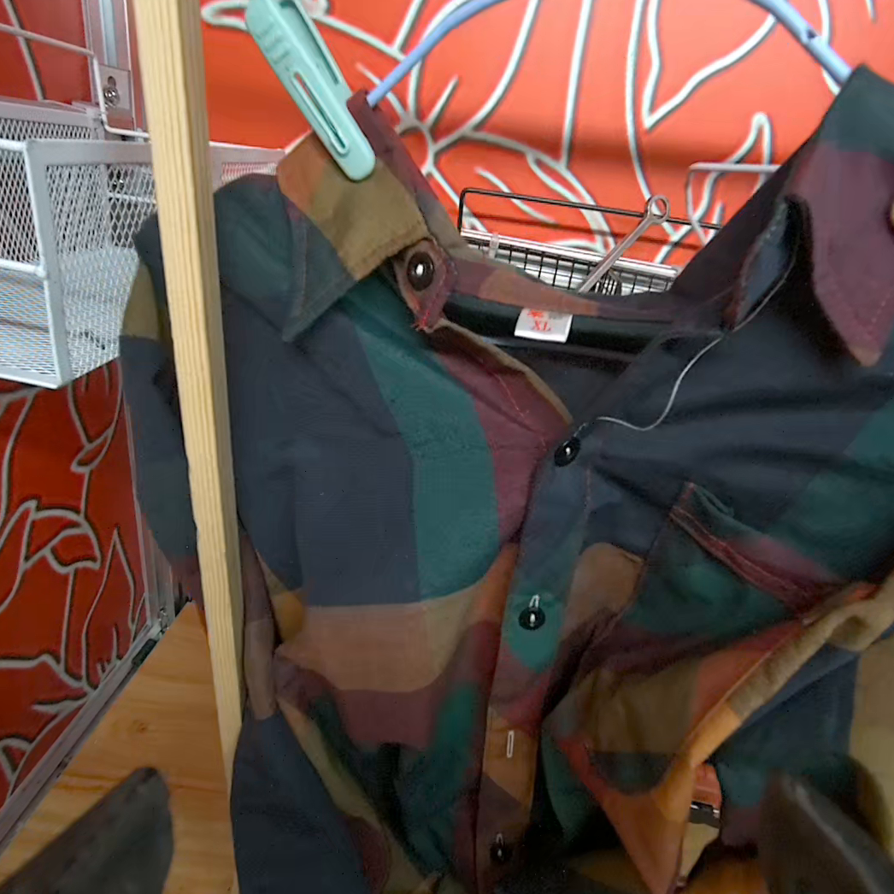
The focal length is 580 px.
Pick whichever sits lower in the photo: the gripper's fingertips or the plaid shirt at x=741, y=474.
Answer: the gripper's fingertips
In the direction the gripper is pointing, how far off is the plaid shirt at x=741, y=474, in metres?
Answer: 0.13 m
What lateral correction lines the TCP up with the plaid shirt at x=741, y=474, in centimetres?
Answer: right by 10 cm
